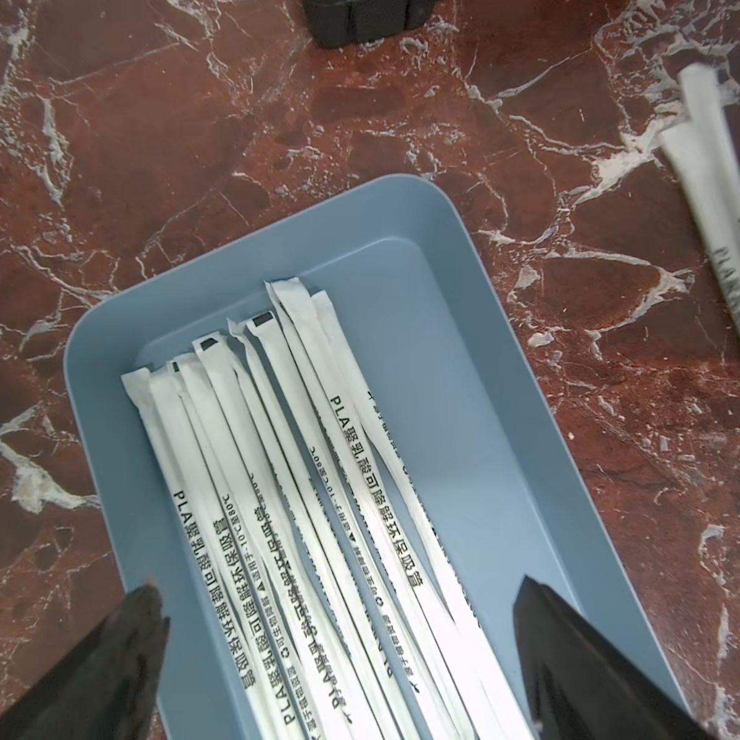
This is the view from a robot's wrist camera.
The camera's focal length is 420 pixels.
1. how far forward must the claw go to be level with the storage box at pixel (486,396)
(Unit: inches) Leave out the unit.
5
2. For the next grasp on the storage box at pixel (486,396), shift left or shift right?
right
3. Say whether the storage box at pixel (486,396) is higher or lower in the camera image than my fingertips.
higher
